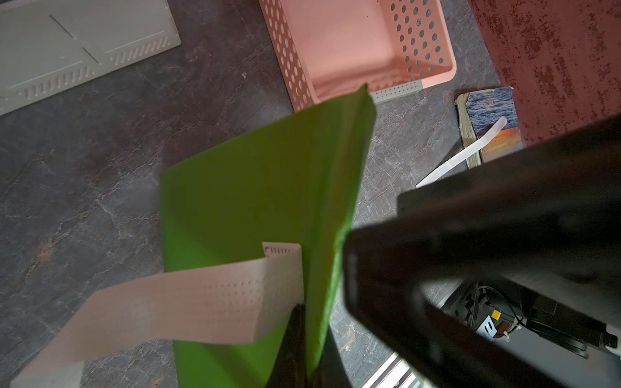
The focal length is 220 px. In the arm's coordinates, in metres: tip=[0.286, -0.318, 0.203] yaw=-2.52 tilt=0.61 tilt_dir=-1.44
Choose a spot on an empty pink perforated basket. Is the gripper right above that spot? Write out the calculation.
Empty pink perforated basket: at (353, 44)
Going straight down, the gripper lands at: (261, 243)
Gap right in the image ≈ 0.133 m
Gap up in the image ≈ 0.270 m
Image right, in the arm's axes = (cos(yaw), sin(yaw)) = (cos(-2.52), sin(-2.52)) = (-0.813, -0.582)
Image up, in the arm's axes = (-sin(yaw), cos(yaw)) = (0.582, -0.813)
Move = gap right * image right + gap up * image up = 0.133 * (-0.813, -0.582) + 0.270 * (0.582, -0.813) = (0.049, -0.297) m
Target = tip + move = (0.286, -0.318) + (0.049, -0.297) = (0.335, -0.615) m
Distance to move = sqrt(0.049^2 + (-0.297)^2) = 0.301 m
Lined up (within 0.02 m)? 0.301 >= 0.02, so no
